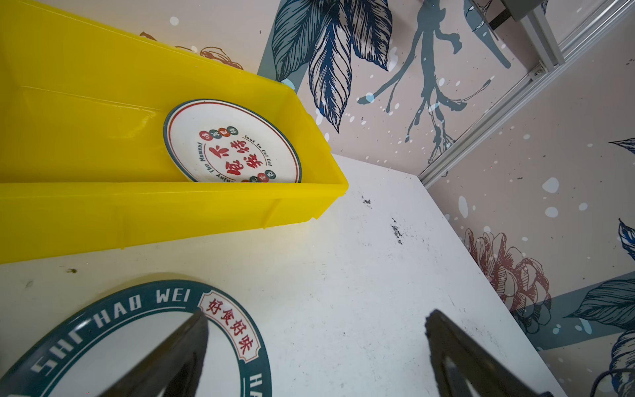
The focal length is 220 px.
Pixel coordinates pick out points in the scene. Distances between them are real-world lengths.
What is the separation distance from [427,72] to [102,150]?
0.602 meters

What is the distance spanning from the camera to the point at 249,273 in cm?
27.5

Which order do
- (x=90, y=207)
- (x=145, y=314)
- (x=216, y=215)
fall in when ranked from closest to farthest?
(x=90, y=207) < (x=145, y=314) < (x=216, y=215)

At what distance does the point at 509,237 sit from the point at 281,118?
0.662 meters

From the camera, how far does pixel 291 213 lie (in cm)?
32.0

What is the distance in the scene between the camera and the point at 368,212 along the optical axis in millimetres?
492

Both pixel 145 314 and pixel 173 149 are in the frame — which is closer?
pixel 145 314

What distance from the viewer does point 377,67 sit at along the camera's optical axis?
0.465 metres

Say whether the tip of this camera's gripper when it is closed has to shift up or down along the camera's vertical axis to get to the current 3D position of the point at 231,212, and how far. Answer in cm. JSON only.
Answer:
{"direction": "up", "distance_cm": 3.1}

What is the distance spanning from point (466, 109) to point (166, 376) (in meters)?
0.779

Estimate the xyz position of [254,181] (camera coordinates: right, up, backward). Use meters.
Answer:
(-0.091, 0.018, -0.333)

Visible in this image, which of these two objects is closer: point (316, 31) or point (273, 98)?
point (316, 31)

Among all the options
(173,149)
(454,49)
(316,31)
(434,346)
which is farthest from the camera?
(454,49)

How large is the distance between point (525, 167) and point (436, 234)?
0.936 ft

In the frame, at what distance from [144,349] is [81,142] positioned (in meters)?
0.236

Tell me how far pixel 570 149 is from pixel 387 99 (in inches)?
17.42

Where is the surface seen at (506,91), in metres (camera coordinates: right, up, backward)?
(0.526, 0.265, -0.615)

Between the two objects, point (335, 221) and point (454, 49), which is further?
point (454, 49)

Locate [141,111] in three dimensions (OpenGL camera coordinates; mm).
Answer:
(-261, 115, -334)

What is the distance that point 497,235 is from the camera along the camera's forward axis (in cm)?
62.7

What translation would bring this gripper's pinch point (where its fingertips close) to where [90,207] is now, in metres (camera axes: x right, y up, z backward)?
(-0.166, 0.041, -0.070)

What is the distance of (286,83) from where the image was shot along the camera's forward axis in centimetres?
42.8

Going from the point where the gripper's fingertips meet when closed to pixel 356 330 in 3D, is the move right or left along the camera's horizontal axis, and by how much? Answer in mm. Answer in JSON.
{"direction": "right", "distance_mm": 55}

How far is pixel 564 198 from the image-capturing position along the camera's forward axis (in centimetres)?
52.4

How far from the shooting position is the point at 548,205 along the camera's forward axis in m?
0.544

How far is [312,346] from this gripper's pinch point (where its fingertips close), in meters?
0.204

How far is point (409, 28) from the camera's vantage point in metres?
0.425
